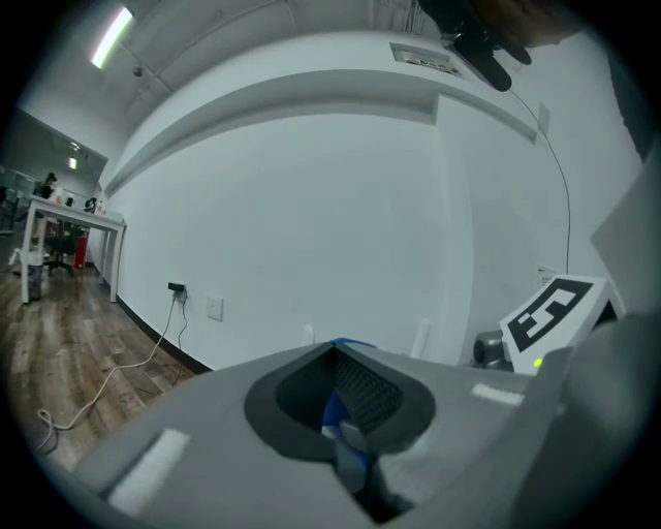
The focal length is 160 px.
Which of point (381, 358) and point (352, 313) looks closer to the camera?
point (381, 358)

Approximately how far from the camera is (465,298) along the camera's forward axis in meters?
0.367

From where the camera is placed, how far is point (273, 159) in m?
0.568

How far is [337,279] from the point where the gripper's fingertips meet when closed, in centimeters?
37.3

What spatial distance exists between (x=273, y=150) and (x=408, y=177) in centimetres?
57.8

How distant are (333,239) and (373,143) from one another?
44.1 centimetres

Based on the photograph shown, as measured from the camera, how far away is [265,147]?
58.4 cm

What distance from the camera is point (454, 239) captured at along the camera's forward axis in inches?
17.20

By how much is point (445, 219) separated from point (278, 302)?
2.110ft

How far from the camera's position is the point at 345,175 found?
20.51 inches

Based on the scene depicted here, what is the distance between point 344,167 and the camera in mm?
525

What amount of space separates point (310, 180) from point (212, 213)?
0.463 meters

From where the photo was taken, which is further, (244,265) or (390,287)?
(244,265)

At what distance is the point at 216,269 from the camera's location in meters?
0.540

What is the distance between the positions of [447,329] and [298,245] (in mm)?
556

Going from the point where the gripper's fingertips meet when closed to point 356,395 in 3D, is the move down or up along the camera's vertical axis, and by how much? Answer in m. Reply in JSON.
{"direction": "down", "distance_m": 0.025}

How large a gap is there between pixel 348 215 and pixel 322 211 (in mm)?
89

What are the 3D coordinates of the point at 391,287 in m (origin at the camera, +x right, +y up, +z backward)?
(0.183, -0.071, -0.462)

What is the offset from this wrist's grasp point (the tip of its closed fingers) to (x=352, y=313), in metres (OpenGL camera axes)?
(0.054, -0.097, -0.356)

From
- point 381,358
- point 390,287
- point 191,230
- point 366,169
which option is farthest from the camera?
point 191,230

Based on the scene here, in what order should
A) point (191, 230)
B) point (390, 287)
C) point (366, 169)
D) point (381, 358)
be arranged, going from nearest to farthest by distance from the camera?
point (381, 358) → point (390, 287) → point (366, 169) → point (191, 230)

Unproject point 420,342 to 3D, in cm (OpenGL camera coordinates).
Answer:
(28.1, -24.8, -43.0)

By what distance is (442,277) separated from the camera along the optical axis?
0.448m

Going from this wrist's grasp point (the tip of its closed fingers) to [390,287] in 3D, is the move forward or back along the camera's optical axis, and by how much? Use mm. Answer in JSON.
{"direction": "forward", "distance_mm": 352}

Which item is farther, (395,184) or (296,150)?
(296,150)

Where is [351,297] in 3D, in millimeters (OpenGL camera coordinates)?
(58, -99, -472)

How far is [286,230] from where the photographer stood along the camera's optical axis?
1.710 feet
